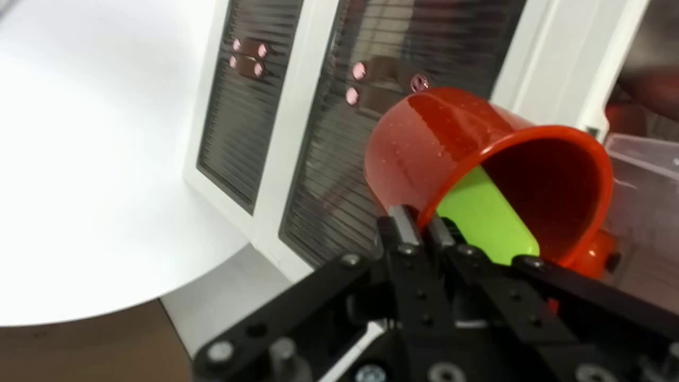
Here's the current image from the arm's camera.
- For this image, determine the depth of the spot at pixel [299, 220].
- Its depth is about 45.6 cm.
- which is deeper the spot at pixel [211, 61] or the spot at pixel [134, 279]
- the spot at pixel [134, 279]
- does the camera sit more than 8 cm from the spot at pixel [494, 237]
- Yes
- depth from camera for the spot at pixel [167, 60]
- Roughly 60.5 cm.
- the camera and the spot at pixel [410, 34] more than 20 cm apart?
- Yes
- Depth of the spot at pixel [246, 45] from the viewer?
- Depth: 54.3 cm.
